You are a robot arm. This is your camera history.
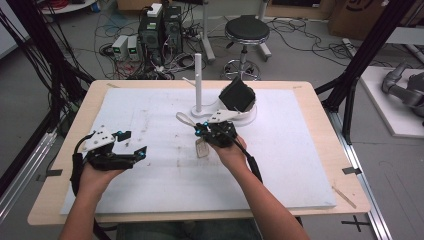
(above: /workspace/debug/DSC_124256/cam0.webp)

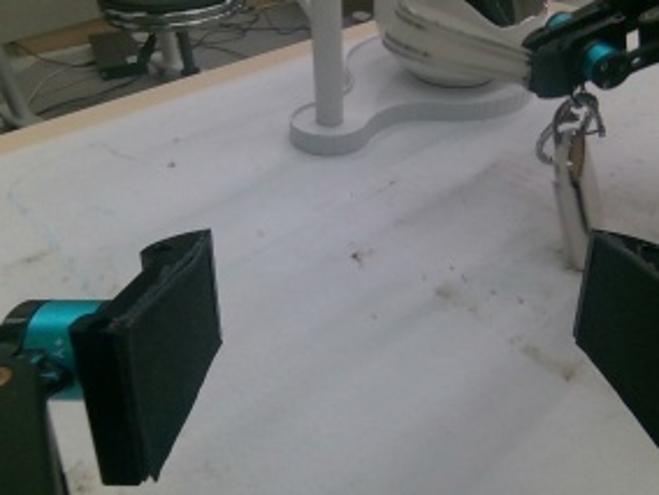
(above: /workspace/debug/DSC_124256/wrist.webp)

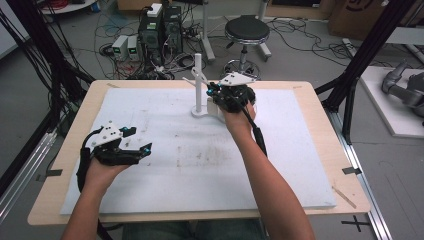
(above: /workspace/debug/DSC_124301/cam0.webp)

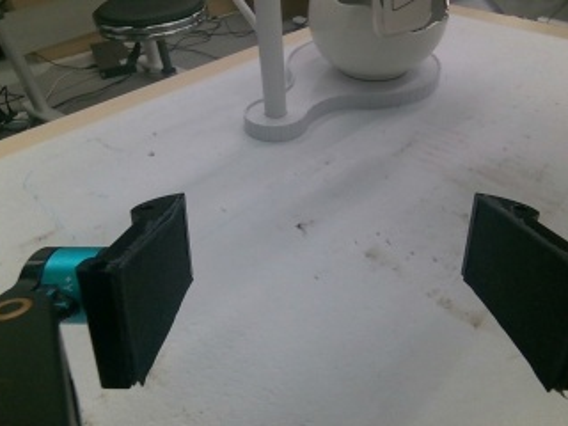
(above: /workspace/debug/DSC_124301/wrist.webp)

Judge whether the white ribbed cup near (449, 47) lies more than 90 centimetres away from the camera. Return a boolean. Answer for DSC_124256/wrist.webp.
false
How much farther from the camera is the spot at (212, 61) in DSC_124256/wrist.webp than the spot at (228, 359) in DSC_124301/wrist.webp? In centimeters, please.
192.5 centimetres
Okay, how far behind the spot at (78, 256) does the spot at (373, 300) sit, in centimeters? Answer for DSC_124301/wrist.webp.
approximately 13.7 centimetres
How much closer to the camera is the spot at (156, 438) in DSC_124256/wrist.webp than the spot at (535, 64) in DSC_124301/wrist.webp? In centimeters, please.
36.1 centimetres
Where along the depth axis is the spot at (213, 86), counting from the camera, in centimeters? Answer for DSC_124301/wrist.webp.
approximately 42.9 centimetres
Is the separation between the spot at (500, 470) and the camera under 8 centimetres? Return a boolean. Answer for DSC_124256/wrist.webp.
false
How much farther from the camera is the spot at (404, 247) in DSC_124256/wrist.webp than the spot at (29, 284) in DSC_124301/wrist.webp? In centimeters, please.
20.4 centimetres
